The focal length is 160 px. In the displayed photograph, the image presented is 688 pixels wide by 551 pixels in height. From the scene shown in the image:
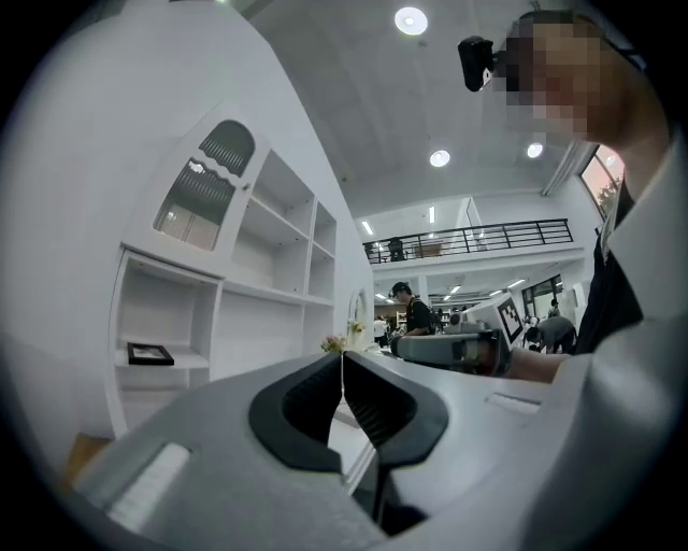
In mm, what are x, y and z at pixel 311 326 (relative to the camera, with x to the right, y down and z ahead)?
(-220, 358, 1066)

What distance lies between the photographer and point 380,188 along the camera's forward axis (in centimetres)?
525.5

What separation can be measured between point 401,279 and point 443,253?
157.7 centimetres

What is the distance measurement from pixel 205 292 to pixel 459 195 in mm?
6552

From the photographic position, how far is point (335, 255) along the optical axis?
1.126 meters

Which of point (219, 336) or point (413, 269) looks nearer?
point (219, 336)

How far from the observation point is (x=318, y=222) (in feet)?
3.891

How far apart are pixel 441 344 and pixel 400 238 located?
554.0 centimetres

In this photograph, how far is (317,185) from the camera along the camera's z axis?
1502 millimetres

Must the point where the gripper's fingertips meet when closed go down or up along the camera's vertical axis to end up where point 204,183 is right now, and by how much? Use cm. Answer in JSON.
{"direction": "up", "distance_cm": 33.0}

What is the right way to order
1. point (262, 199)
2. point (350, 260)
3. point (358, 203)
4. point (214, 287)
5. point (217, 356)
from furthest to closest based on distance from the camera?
point (358, 203) > point (350, 260) > point (262, 199) > point (217, 356) > point (214, 287)

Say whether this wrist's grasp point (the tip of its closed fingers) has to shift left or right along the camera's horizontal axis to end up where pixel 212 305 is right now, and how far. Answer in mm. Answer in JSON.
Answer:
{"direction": "left", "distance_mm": 407}

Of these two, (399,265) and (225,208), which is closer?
(225,208)

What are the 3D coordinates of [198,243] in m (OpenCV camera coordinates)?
(-0.402, -0.085, 0.357)

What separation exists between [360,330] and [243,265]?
1382 mm

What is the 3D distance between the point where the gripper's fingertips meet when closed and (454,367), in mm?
155

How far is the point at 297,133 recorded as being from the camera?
122.0 centimetres

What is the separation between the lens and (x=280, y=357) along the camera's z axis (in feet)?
2.826

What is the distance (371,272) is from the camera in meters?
3.035

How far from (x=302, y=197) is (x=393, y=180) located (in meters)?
5.277

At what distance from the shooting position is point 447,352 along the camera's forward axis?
0.528ft

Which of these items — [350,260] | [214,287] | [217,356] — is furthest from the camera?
[350,260]

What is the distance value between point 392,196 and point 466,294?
4.253m

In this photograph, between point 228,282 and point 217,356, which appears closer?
point 228,282

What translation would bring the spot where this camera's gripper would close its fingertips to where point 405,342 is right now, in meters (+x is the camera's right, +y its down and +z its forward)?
(0.065, 0.027, 0.065)

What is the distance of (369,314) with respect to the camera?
248.1 cm

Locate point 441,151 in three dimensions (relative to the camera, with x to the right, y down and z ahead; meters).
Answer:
(2.461, -3.099, 3.126)
